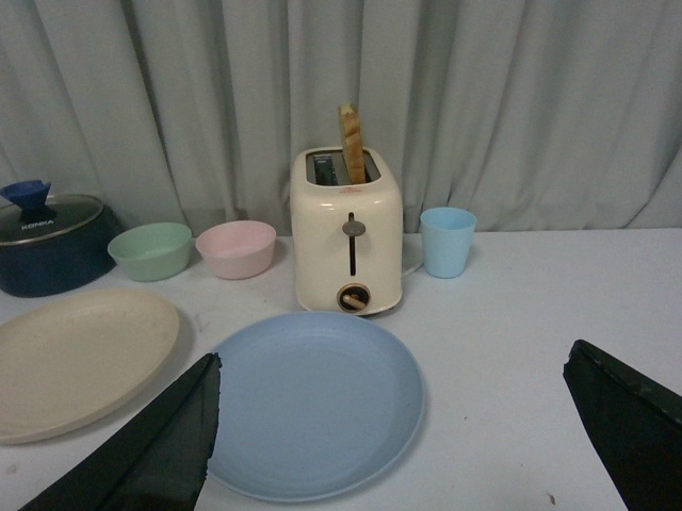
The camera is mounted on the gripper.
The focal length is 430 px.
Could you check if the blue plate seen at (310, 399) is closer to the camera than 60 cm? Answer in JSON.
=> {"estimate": true}
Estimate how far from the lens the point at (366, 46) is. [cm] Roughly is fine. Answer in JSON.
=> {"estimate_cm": 55}
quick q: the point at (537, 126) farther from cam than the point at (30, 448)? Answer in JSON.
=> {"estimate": true}
